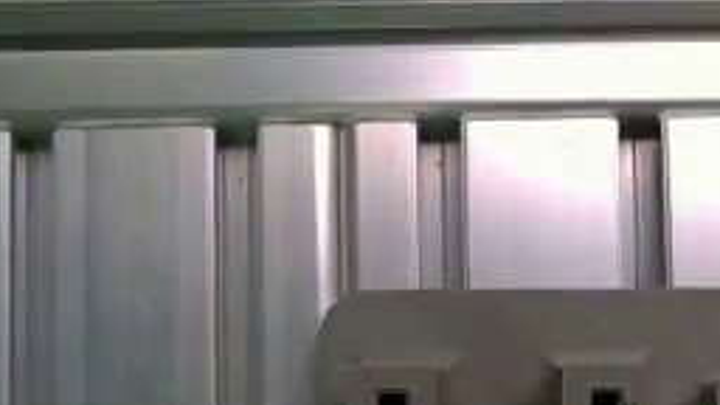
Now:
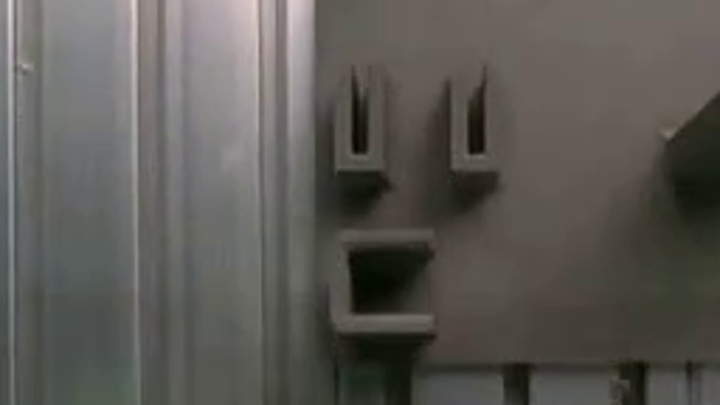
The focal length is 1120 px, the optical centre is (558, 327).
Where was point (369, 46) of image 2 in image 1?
out of view
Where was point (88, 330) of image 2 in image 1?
out of view
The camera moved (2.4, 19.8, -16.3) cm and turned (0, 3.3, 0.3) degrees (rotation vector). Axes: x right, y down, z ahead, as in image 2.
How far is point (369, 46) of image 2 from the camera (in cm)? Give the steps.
In image 1: out of view, so can't triangulate
Estimated depth: about 36.7 cm
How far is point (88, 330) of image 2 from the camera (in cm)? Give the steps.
In image 1: out of view, so can't triangulate
Estimated depth: about 36.2 cm
